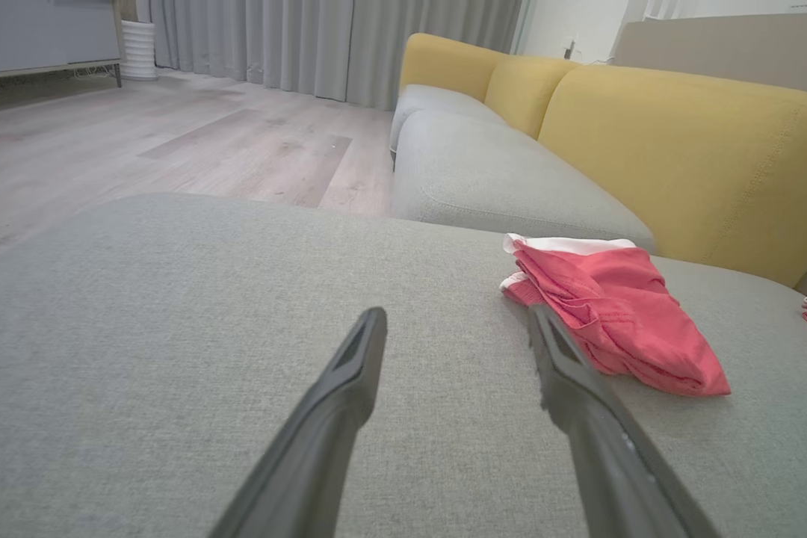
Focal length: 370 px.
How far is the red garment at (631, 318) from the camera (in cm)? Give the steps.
Real size ≈ 19.8 cm
Edge pixels: (532, 238), (726, 394)
Size in pixels = sqrt((726 - 532)^2 + (394 - 238)^2) = 249 px
Depth = focal length * real size / size in pixels = 370 * 19.8 / 249 = 29.4 cm
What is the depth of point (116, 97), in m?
2.005
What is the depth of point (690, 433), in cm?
25.7
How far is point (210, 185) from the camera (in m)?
1.297
